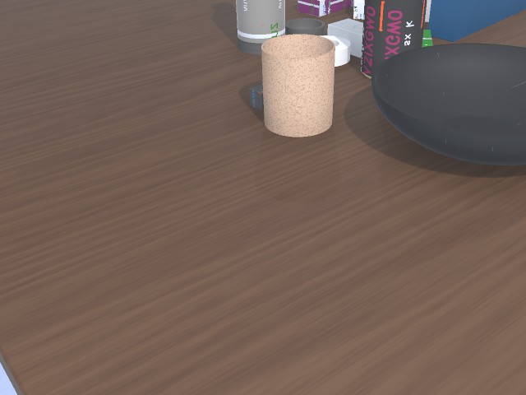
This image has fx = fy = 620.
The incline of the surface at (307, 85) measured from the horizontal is 90°.
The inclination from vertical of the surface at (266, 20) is 0°.
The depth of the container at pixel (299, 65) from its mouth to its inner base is 7.1 cm.
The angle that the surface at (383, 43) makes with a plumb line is 0°.
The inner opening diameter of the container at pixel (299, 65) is 6.5 cm.
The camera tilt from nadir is 58°.
